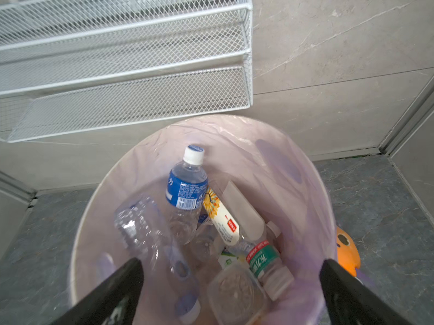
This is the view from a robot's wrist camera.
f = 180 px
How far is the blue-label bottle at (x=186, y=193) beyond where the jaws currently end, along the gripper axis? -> ~17.0 centimetres
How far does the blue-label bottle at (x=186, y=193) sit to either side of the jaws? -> left by 6.8 centimetres
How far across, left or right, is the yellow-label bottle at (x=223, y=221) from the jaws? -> left by 1.2 centimetres
